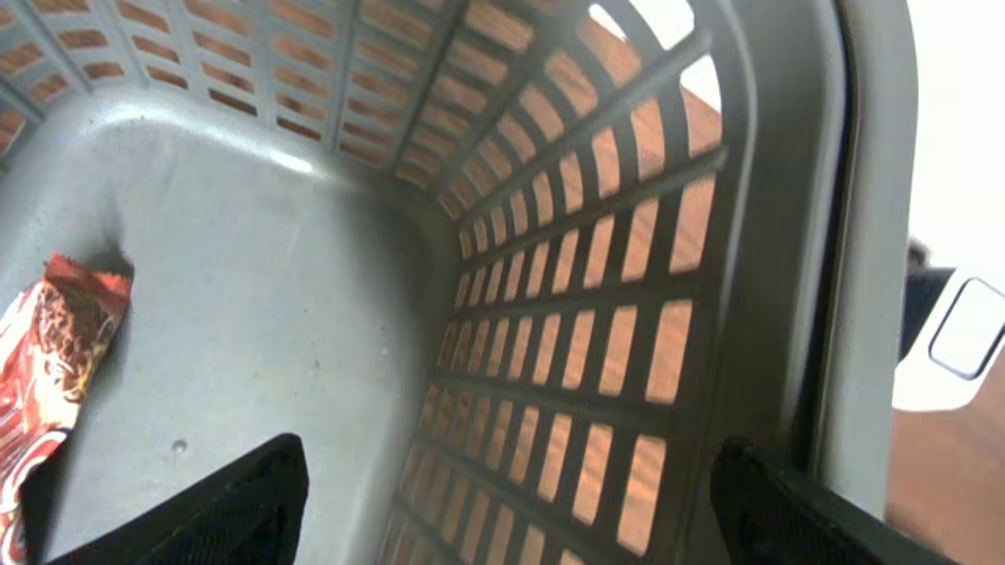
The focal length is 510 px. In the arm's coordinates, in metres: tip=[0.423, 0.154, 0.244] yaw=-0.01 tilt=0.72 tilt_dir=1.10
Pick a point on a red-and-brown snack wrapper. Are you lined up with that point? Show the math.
Red-and-brown snack wrapper: pixel (60, 320)
Where the gripper would land if it went straight down: (367, 402)
Error right in the picture ≈ -0.142 m
Error up in the picture ≈ 0.040 m
Picture right, in the arm's axes = (cos(yaw), sin(yaw)) = (cos(-0.01), sin(-0.01)) = (1.000, -0.010)
Picture up, in the arm's axes = (-sin(yaw), cos(yaw)) = (0.010, 1.000)
Move = error right * picture right + error up * picture up = -0.142 * (1.000, -0.010) + 0.040 * (0.010, 1.000) = (-0.142, 0.041) m
Target = tip + move = (0.423, 0.154) + (-0.142, 0.041) = (0.281, 0.195) m
Distance to move = sqrt((-0.142)^2 + 0.041^2) = 0.148 m
Lined up (within 0.02 m)? 0.148 >= 0.02, so no
